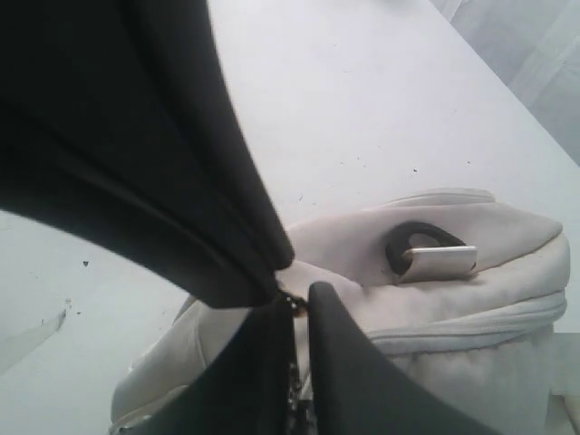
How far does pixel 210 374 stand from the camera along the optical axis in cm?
7.7

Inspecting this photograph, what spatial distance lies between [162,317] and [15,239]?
5.22 inches

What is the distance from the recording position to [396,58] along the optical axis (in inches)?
27.80

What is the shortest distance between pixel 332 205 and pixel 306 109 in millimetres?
153

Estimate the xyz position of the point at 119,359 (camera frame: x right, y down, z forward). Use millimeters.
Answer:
(-120, 113, 318)

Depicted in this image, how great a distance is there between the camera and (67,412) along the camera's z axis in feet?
0.95

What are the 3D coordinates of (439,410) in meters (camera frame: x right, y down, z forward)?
(0.021, 0.030, 0.063)

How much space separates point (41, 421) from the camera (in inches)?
11.16

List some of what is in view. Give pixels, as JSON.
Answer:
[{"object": "black strap ring", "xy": [412, 244]}]

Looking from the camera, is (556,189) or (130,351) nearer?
(130,351)

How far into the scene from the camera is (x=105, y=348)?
320 millimetres

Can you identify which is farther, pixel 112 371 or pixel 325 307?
pixel 112 371

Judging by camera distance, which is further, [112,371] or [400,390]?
[112,371]

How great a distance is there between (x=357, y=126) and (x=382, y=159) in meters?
0.06

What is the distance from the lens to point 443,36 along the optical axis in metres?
0.80

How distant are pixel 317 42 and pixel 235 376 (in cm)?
65.5

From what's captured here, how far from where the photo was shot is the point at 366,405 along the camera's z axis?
6.5 centimetres

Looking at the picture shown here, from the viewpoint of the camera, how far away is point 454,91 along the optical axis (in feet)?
2.27
